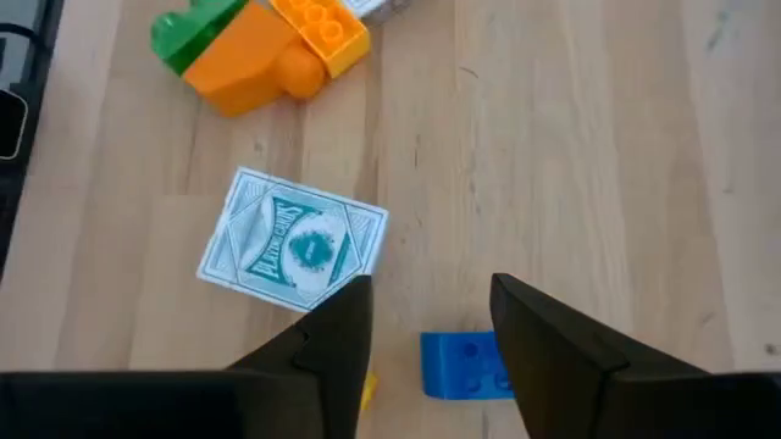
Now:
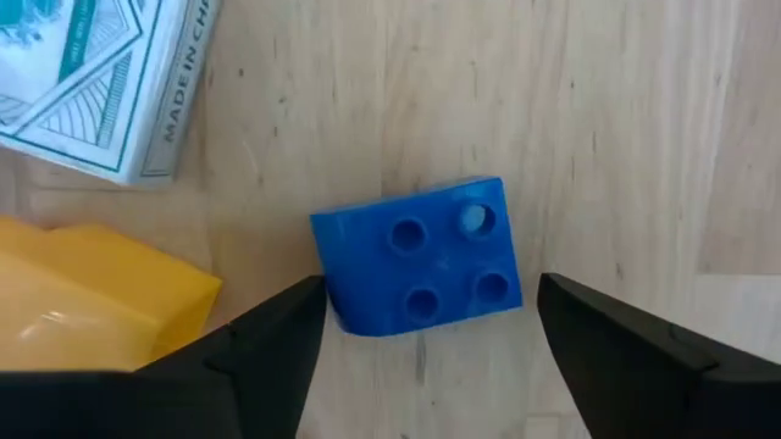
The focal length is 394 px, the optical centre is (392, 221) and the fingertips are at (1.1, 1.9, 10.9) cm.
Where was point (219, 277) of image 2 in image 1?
[375, 376]
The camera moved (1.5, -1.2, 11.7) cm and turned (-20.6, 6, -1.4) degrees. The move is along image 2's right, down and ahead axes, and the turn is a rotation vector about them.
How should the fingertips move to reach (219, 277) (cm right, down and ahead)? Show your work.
Match in image 1: (375, 376)
Lens distortion: small
Without the rotation = (375, 376) rotated by (20.6, -6, 1.4) degrees = (334, 227)
Parallax in x = 334 − 219 = 115 px
Pixels from centre = 334 − 392 = -58 px
Depth = (focal length × move right − pixels from centre × move ahead) / parallax = (394 × 1.5 − (-58) × 11.7) / 115 = (591 − (-678.6)) / 115 = 1269.6 / 115 = 11.0 cm
Right of the camera = (x − centre x) × depth / focal length = (219 − 392) × 11.0 / 394 = -4.8 cm
Down from the camera = (y − centre y) × depth / focal length = (277 − 221) × 11.0 / 394 = 1.6 cm
From the fingertips = (right, down, depth) − fingertips = (-4.8, 1.6, 11.0) − (1.1, 1.9, 10.9) = (-5.9, -0.3, 0.1) cm
Between the fingers? no
